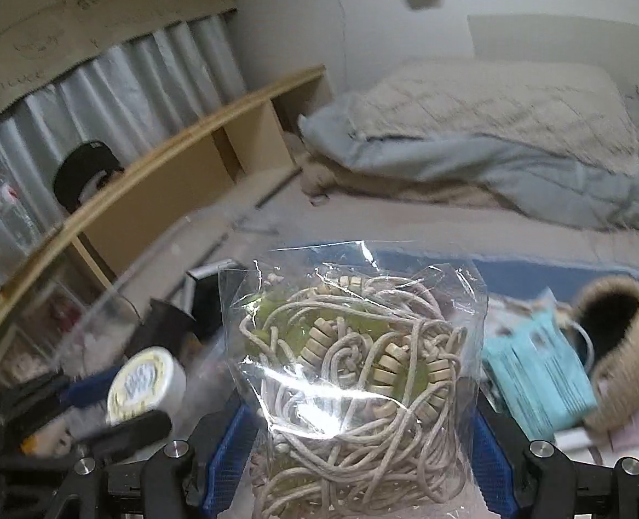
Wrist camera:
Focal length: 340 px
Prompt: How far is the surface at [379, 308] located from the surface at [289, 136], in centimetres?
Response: About 113.1 centimetres apart.

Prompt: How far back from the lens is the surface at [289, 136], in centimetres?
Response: The camera is 113.0 centimetres from the surface at [289, 136].

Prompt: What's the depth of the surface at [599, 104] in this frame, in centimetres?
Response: Looks like 45.8 centimetres.

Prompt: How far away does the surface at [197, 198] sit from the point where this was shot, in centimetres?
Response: 108.7 centimetres, roughly.

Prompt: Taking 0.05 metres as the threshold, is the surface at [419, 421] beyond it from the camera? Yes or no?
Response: Yes.

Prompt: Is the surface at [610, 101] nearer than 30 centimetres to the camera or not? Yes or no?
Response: No.

